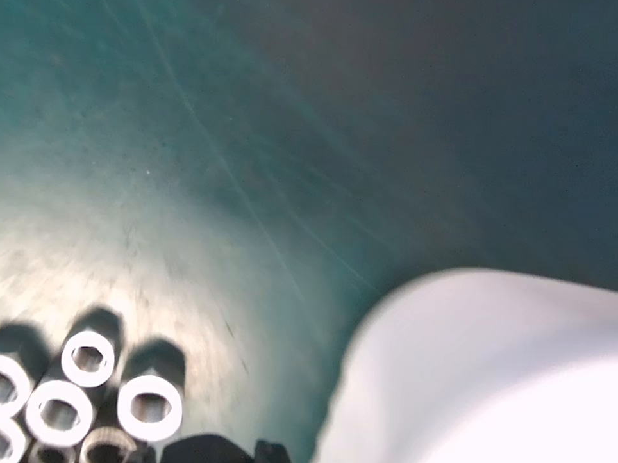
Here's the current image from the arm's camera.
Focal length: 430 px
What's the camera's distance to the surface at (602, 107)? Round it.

The depth is 17cm.

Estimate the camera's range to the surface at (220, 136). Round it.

About 14cm from the camera.

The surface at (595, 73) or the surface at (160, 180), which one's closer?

It looks like the surface at (160, 180) is nearer.

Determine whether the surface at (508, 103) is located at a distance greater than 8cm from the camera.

yes

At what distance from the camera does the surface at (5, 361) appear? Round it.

Approximately 13cm.

